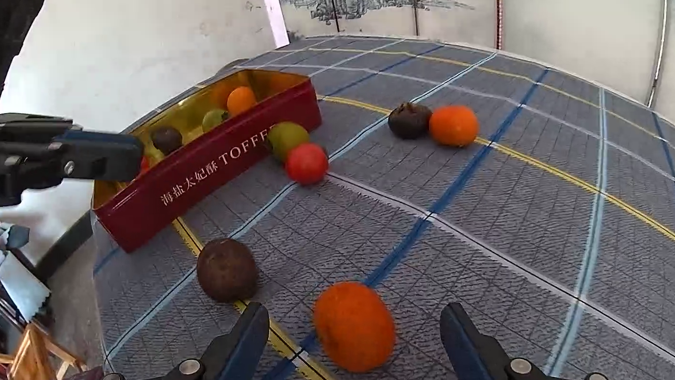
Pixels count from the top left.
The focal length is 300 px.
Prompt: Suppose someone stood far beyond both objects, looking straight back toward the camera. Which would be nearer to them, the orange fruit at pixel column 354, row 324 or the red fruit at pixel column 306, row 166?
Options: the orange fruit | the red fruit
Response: the red fruit

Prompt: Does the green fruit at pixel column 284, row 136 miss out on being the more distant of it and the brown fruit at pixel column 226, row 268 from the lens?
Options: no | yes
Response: no

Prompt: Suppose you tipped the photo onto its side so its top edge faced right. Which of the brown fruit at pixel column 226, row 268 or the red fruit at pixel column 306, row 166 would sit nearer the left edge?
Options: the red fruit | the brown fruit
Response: the brown fruit

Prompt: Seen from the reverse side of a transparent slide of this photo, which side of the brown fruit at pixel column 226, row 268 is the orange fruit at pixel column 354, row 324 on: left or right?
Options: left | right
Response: left

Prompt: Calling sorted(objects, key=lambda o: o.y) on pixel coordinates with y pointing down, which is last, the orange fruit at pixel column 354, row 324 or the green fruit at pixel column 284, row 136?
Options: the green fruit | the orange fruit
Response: the orange fruit

